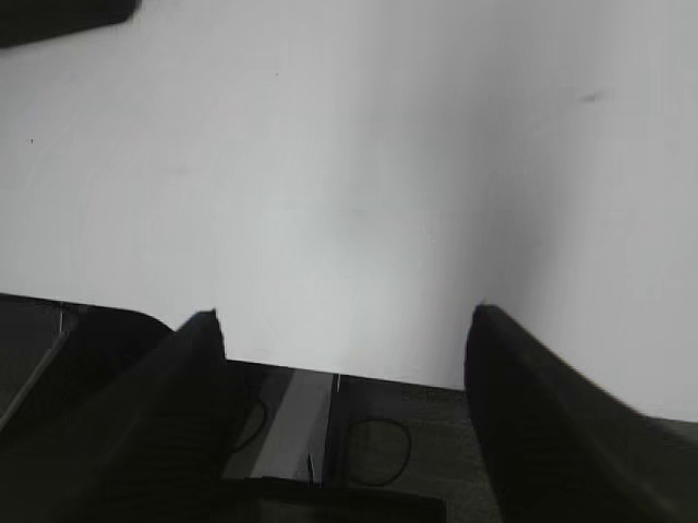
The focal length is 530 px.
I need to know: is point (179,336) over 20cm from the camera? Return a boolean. False
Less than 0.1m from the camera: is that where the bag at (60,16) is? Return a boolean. False
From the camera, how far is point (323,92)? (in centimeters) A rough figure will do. 32cm
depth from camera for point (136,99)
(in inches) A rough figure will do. 13in
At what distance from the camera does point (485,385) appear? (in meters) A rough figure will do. 0.11m
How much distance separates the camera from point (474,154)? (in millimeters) 322mm
